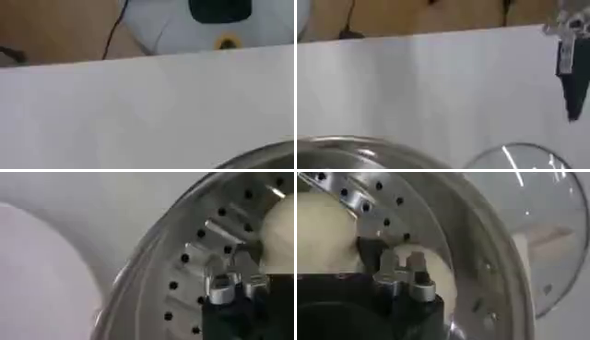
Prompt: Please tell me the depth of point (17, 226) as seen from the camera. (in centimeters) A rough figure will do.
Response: about 32 cm

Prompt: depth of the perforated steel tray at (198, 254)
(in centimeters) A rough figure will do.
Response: about 24 cm

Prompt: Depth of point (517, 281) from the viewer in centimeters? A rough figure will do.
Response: about 21 cm

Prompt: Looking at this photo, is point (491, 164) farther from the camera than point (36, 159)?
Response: yes

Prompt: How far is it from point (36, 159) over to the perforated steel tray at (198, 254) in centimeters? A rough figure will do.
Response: about 26 cm

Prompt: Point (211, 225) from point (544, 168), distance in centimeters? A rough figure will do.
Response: about 55 cm

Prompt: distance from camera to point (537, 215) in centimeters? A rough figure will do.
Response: about 49 cm

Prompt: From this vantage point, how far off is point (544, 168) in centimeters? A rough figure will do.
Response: about 49 cm

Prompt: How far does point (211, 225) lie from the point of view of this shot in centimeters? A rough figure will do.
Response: about 24 cm

